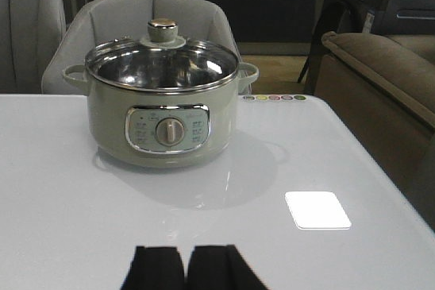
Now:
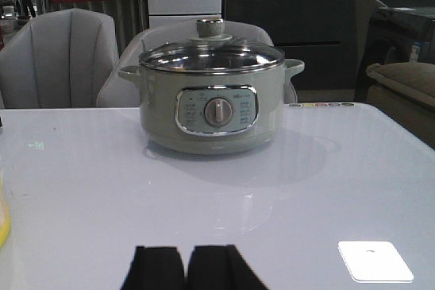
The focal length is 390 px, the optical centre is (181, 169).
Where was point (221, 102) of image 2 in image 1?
[172, 122]
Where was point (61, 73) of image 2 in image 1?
[1, 31]
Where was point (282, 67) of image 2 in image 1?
[237, 79]
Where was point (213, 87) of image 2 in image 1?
[165, 107]
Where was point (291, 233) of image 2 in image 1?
hidden
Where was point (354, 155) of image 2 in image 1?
[301, 167]
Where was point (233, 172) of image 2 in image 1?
[185, 189]
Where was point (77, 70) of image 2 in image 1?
[19, 28]
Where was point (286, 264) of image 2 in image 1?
out of view
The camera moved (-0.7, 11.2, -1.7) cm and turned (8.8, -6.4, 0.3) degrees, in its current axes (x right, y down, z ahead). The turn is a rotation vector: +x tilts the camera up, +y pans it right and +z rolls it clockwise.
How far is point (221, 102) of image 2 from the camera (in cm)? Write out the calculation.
Same point in image 1: (172, 122)
Lens distortion: small
Without the rotation = (172, 122) rotated by (-8.8, 6.4, -0.3) degrees = (216, 182)
Disparity in y = 182 − 102 = 80 px
Pixels from centre = 182 − 169 = 13 px
Depth = (focal length × move down − pixels from centre × move ahead) / disparity = (390 × 11.2 − 13 × (-1.7)) / 80 = (4368 − (-22.1)) / 80 = 4390.1 / 80 = 54.9 cm
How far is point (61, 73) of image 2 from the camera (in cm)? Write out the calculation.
Same point in image 1: (1, 31)
Lens distortion: small
Without the rotation = (1, 31) rotated by (-8.8, 6.4, -0.3) degrees = (57, 101)
Disparity in y = 101 − 73 = 28 px
Pixels from centre = 101 − 169 = -68 px
Depth = (focal length × move down − pixels from centre × move ahead) / disparity = (390 × 11.2 − (-68) × (-1.7)) / 28 = (4368 − 115.6) / 28 = 4252.4 / 28 = 151.9 cm
